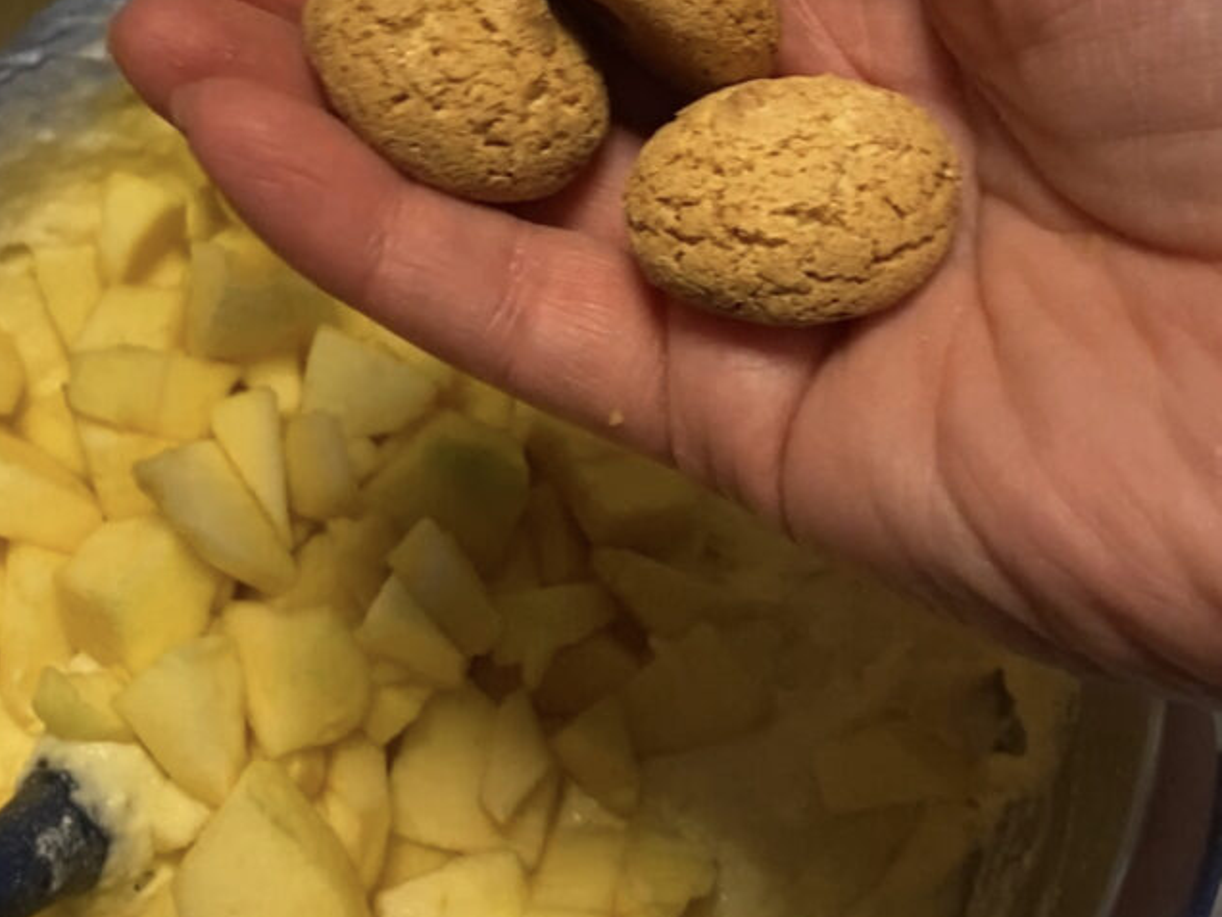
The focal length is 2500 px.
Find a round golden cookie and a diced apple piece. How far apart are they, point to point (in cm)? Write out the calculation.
Round golden cookie: pixel (796, 200), depth ~ 29.6 cm
Diced apple piece: pixel (271, 889), depth ~ 32.6 cm
Difference across the image ~ 10.9 cm
Depth difference = 32.6 - 29.6 = 3.0 cm
Distance = sqrt(difference across the image**2 + depth difference**2) = sqrt(10.9**2 + 3.0**2) = 11.3 cm
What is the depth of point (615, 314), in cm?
31.7
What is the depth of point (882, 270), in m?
0.302
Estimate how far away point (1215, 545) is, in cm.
27.9
